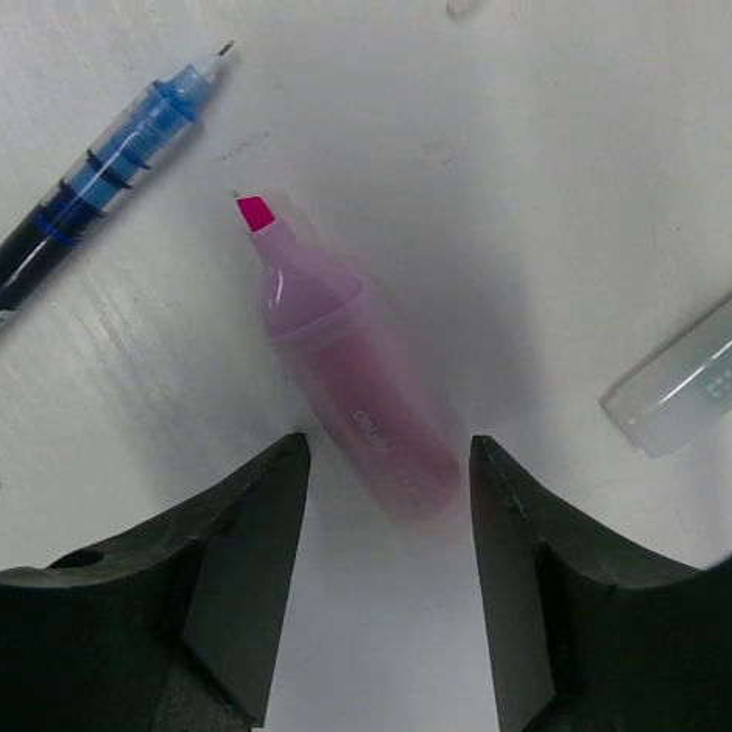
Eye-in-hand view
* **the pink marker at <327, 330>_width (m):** 0.024
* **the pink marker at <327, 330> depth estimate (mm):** 130
